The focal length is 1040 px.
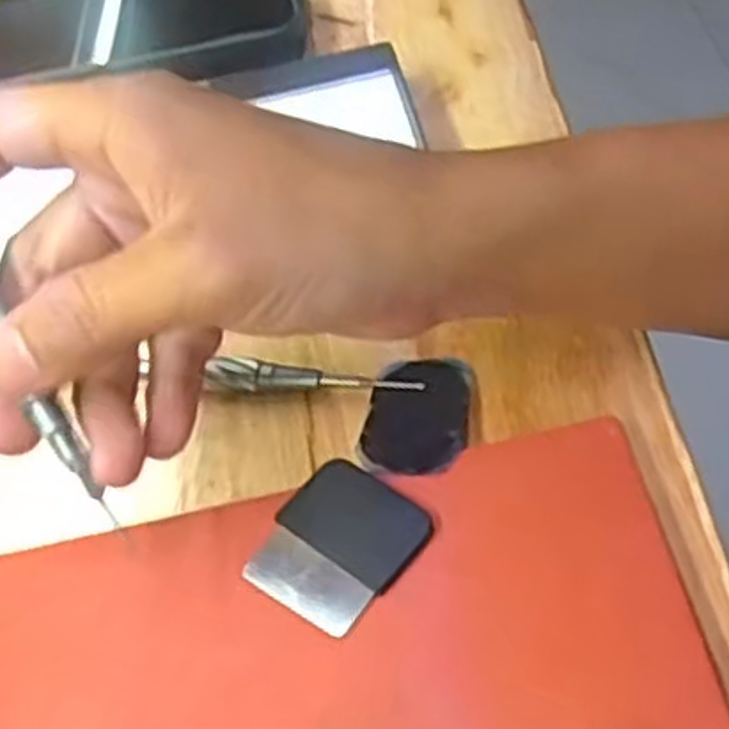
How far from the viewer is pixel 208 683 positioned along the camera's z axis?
27.8cm

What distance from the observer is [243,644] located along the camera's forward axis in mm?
282

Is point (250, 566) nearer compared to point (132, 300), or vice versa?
point (132, 300)

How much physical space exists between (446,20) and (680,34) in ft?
4.585

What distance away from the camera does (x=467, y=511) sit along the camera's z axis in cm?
29.3

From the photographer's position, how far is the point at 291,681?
0.896 feet

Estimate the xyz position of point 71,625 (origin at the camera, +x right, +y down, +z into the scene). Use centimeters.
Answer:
(-7.5, 6.8, 29.4)

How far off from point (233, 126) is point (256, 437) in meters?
0.113

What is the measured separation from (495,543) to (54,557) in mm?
123

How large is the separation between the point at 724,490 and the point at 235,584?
894 mm

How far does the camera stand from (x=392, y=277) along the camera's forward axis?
25.2cm

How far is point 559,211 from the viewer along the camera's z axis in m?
0.263

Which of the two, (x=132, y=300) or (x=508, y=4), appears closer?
(x=132, y=300)

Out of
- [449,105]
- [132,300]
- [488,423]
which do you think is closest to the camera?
[132,300]

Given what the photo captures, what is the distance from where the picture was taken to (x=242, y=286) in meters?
0.242

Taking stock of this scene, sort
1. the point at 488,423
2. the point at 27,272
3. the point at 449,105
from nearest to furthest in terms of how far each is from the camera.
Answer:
the point at 27,272
the point at 488,423
the point at 449,105

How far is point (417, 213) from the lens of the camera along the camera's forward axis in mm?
255

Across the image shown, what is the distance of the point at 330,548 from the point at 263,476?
3.9 centimetres

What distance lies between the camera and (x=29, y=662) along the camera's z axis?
0.950 feet

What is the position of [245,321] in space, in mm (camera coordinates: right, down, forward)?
(-27, -10, 249)

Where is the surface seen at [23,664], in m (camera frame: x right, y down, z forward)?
(-0.086, 0.076, 0.289)

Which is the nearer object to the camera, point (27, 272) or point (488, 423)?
point (27, 272)

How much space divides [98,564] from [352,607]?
0.240ft
